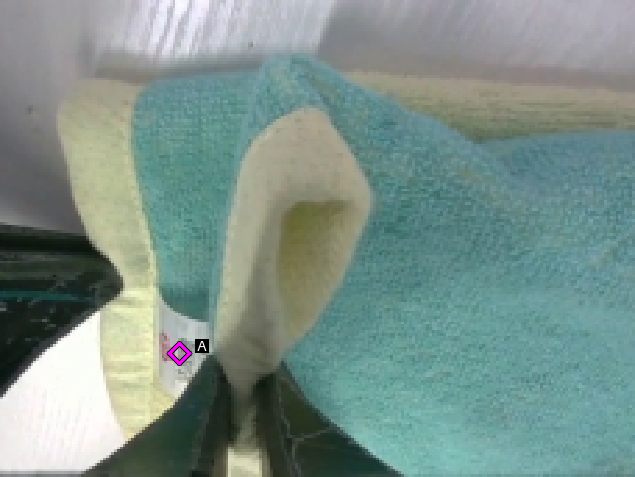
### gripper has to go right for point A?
No.

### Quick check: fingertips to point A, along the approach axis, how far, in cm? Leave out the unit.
1.0

